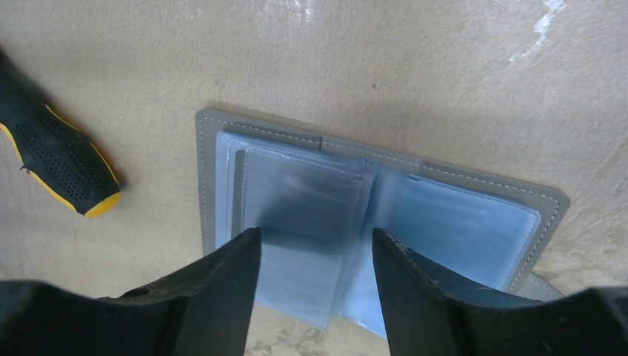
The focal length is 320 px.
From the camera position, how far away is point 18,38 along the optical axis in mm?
156

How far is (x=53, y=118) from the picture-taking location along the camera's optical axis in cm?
16.1

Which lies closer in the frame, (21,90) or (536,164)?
(536,164)

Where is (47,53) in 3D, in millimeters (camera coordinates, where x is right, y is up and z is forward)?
(-134, 63, 156)

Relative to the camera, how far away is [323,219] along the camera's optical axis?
14.2 centimetres

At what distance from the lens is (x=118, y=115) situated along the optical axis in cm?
16.2

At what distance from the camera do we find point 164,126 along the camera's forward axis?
158mm

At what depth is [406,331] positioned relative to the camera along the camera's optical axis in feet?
0.303

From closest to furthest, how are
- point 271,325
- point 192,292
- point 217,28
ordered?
point 192,292 → point 217,28 → point 271,325

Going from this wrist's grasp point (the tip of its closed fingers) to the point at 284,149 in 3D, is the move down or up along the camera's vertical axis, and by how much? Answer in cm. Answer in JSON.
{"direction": "up", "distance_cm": 4.0}

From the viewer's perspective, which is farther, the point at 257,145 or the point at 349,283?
the point at 349,283

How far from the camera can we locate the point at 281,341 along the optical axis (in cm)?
21.5

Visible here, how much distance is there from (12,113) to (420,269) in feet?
0.639

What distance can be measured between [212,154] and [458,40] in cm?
11.7

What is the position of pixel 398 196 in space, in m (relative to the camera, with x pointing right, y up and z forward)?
(0.033, -0.006, 0.137)

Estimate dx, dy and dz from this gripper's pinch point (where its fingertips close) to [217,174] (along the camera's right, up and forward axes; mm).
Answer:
(-46, 30, 1)

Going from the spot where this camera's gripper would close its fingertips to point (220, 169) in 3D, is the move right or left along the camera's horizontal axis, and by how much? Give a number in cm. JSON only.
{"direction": "left", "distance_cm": 4.4}

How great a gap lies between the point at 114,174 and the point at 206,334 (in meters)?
0.145

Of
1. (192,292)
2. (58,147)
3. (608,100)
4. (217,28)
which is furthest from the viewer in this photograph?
(58,147)

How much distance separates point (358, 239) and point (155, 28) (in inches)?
5.05

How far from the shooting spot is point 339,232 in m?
0.143

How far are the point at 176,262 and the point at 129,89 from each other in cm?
10.8

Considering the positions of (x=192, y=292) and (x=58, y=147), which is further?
(x=58, y=147)

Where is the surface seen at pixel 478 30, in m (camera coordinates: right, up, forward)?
(0.054, 0.052, 0.109)

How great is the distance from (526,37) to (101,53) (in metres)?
0.176

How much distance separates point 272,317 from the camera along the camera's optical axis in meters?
0.206

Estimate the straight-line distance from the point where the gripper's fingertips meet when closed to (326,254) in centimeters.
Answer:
0.9
